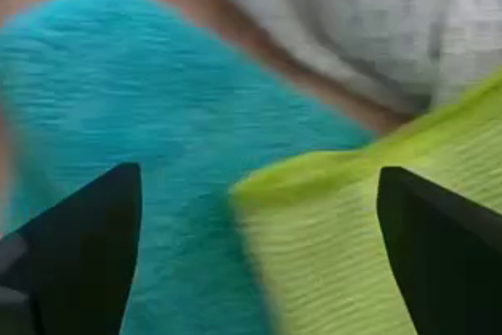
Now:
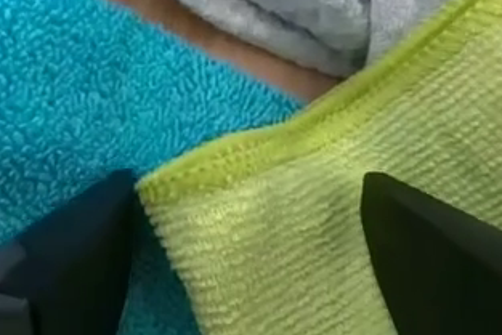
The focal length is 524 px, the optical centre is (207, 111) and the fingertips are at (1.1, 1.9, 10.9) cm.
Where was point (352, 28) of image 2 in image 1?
[421, 78]
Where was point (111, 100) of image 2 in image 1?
[215, 117]
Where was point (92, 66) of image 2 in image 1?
[204, 89]
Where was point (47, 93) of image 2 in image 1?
[168, 107]
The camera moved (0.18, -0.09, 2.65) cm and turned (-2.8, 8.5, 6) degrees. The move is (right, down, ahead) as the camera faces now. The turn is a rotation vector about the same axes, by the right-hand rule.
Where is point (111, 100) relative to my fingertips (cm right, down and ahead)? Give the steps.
In image 1: (215, 117)
Lens distortion: small
With the camera's turn undone = (215, 117) rotated by (2.8, -8.5, -6) degrees = (136, 95)
Disparity in x = 136 - 111 = 25 px
Pixels from centre = 136 - 207 = -71 px
Depth = (focal length × move right - pixels from centre × move ahead) / disparity = (524 × 0.18 - (-71) × 2.65) / 25 = (94.32 - (-188.15)) / 25 = 282.47 / 25 = 11.3 cm
Right of the camera = (x - centre x) × depth / focal length = (111 - 207) × 11.3 / 524 = -2.1 cm
Down from the camera = (y - centre y) × depth / focal length = (100 - 111) × 11.3 / 524 = -0.2 cm
From the fingertips = (right, down, depth) - fingertips = (-2.1, -0.2, 11.3) - (1.1, 1.9, 10.9) = (-3.2, -2.1, 0.4) cm
Between the fingers? no
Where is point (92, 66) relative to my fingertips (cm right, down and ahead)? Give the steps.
In image 1: (204, 89)
Lens distortion: small
With the camera's turn undone = (204, 89) rotated by (2.8, -8.5, -6) degrees = (122, 67)
Disparity in x = 122 - 92 = 30 px
Pixels from centre = 122 - 207 = -85 px
Depth = (focal length × move right - pixels from centre × move ahead) / disparity = (524 × 0.18 - (-85) × 2.65) / 30 = (94.32 - (-225.25)) / 30 = 319.57 / 30 = 10.7 cm
Right of the camera = (x - centre x) × depth / focal length = (92 - 207) × 10.7 / 524 = -2.3 cm
Down from the camera = (y - centre y) × depth / focal length = (66 - 111) × 10.7 / 524 = -0.9 cm
From the fingertips = (right, down, depth) - fingertips = (-2.3, -0.9, 10.7) - (1.1, 1.9, 10.9) = (-3.4, -2.8, -0.2) cm
Between the fingers? no
